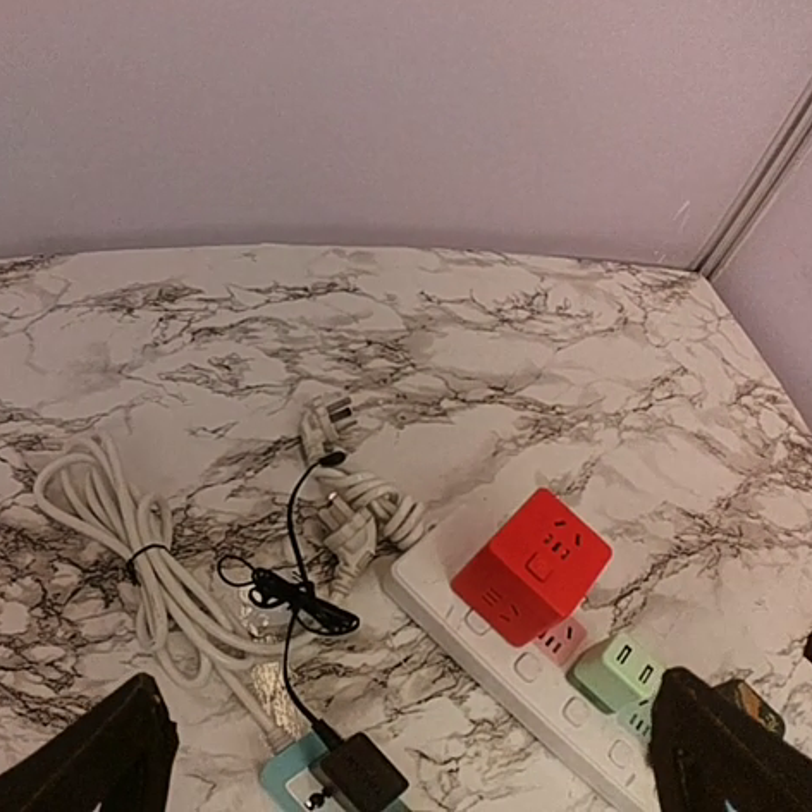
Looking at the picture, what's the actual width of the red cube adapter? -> 79 mm
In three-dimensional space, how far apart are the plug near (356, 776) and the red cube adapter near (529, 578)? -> 131 mm
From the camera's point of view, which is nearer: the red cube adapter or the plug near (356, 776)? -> The plug
